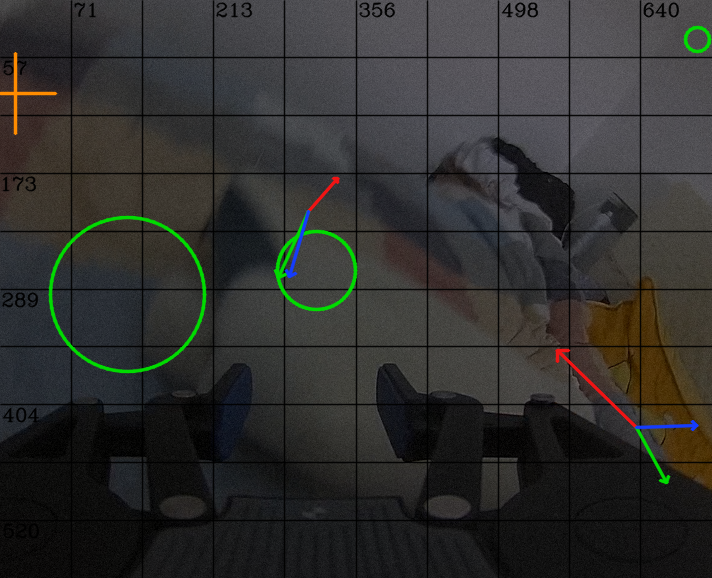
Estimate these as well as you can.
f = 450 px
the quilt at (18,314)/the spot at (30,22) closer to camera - the quilt at (18,314)
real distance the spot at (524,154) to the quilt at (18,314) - 1.47 m
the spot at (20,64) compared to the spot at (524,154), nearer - the spot at (20,64)
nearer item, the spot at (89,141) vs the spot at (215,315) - the spot at (215,315)
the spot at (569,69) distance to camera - 1.27 m
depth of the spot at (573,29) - 1.16 m
